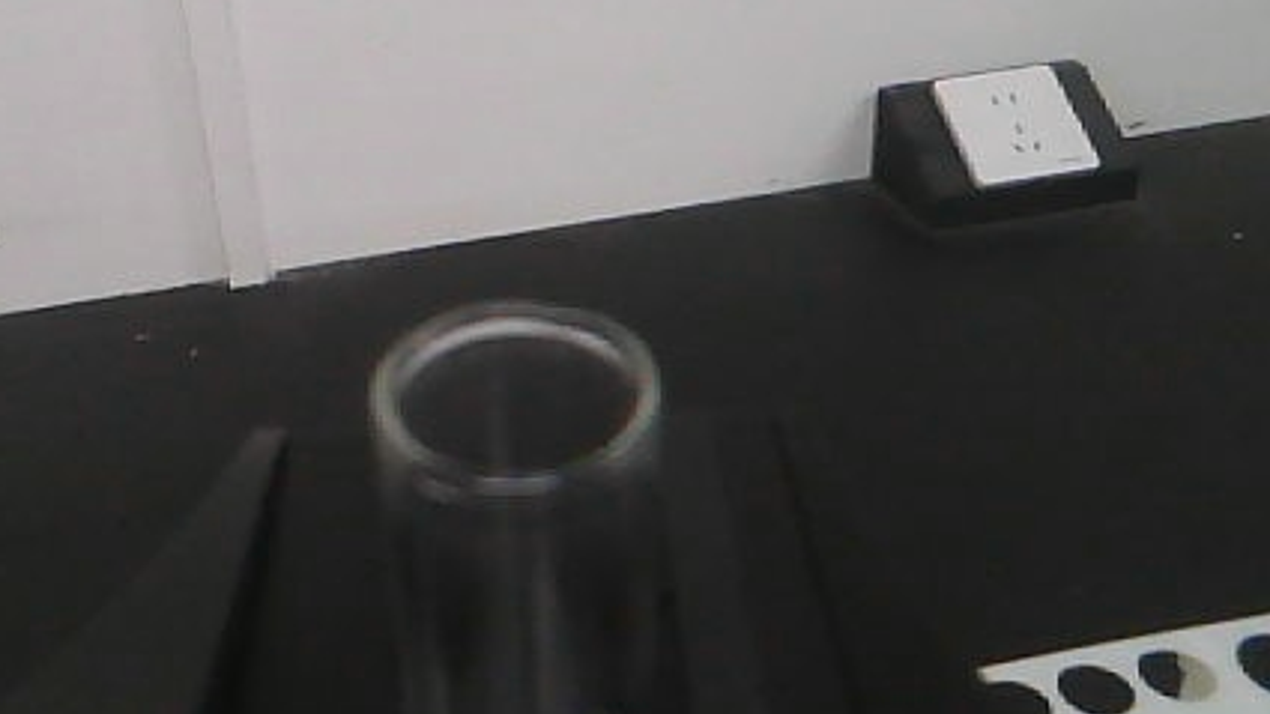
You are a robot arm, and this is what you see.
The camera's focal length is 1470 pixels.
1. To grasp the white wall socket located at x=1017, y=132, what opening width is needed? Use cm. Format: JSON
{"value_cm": 8.4}
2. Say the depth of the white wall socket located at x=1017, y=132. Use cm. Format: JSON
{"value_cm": 96.4}
